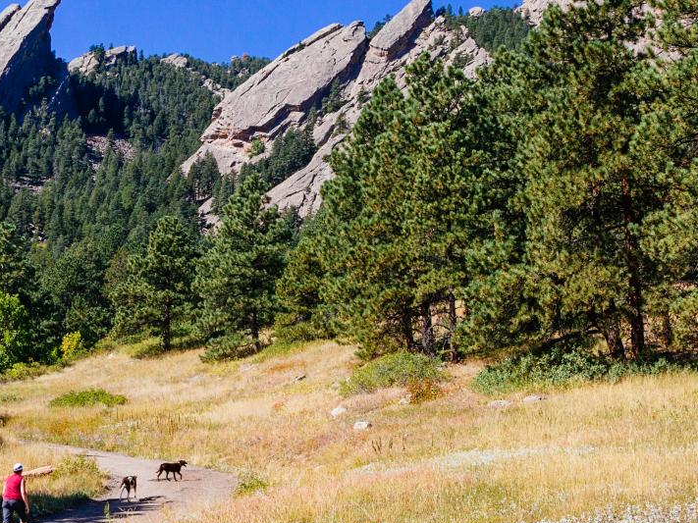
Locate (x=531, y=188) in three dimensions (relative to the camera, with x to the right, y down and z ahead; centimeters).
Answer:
(558, -225, 2164)

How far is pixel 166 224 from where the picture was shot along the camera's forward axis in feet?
179

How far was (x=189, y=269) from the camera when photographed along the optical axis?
5412cm

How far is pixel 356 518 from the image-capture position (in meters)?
10.5

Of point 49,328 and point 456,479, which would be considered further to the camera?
point 49,328

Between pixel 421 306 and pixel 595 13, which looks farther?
pixel 421 306

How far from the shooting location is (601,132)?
67.5ft

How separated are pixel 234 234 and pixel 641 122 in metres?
33.5

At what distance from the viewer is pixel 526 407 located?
750 inches

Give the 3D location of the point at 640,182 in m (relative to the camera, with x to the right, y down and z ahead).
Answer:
(8.53, -2.35, 21.05)

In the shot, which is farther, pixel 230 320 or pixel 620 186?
pixel 230 320

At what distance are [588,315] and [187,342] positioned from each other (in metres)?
40.7

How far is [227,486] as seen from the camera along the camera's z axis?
1825cm

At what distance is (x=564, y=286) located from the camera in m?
20.6

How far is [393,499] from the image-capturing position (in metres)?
11.5

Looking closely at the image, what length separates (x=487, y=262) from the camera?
22.9 m

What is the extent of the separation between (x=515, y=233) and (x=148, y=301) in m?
35.6

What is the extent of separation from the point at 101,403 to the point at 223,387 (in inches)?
269

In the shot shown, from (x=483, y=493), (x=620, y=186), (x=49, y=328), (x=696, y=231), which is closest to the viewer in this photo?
(x=483, y=493)

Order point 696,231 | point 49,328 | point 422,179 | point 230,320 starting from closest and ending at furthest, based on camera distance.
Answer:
point 696,231, point 422,179, point 230,320, point 49,328

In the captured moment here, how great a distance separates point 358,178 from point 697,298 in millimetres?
20331

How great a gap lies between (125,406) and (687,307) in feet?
90.4

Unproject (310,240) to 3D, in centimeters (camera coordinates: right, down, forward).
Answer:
(-239, -125, 4066)
